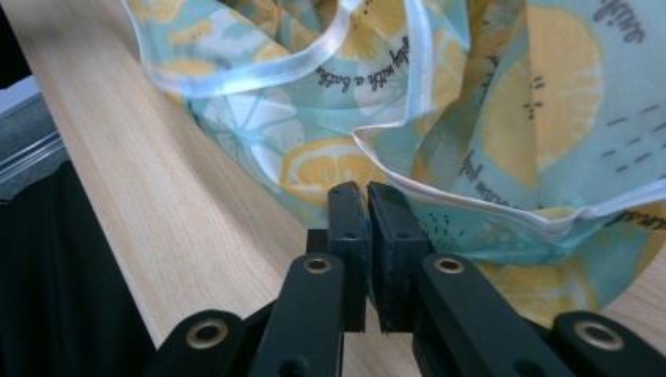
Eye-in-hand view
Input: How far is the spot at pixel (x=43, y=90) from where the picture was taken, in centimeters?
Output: 23.2 cm
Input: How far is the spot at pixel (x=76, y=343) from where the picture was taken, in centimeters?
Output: 22.3 cm
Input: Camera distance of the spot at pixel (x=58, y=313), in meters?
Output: 0.232 m
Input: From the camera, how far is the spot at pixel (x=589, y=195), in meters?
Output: 0.078 m
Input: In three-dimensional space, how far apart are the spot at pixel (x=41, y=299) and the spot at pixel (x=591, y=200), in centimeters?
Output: 31.7 cm
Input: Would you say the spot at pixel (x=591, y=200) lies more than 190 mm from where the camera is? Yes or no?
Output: No
